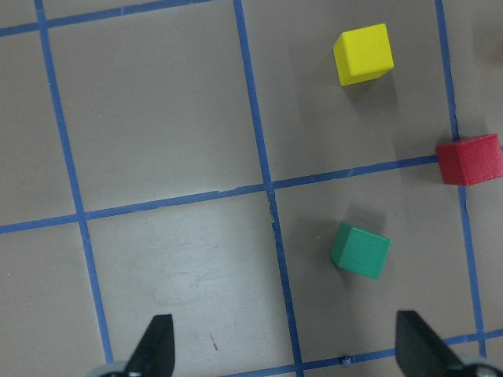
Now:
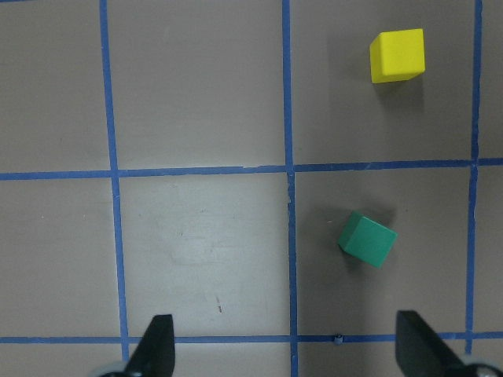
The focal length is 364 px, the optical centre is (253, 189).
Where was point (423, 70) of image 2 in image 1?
[391, 66]
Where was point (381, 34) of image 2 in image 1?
[343, 34]
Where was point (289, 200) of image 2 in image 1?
[273, 220]
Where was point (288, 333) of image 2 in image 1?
[291, 362]
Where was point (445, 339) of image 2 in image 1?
[456, 344]
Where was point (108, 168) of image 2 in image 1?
[74, 212]
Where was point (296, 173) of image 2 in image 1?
[276, 191]
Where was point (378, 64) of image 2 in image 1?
[345, 66]
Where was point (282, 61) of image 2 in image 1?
[245, 75]
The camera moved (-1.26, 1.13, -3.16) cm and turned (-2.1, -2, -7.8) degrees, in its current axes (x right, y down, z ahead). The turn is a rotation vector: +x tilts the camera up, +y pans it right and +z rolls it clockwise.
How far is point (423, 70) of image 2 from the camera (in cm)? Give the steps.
Match in image 1: (391, 66)
Lens distortion: small
Corrected for the turn = (391, 66) rotated by (2.1, 2, 7.8) degrees = (424, 70)
Disparity in x = 424 - 423 = 1 px, too small to triangulate
Depth by eye ≈ 42.3 cm
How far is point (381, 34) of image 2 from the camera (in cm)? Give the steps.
Match in image 1: (343, 34)
Lens distortion: small
Corrected for the turn = (343, 34) rotated by (2.1, 2, 7.8) degrees = (380, 31)
Disparity in y = 31 - 34 = -3 px, too small to triangulate
Depth by eye ≈ 42.3 cm
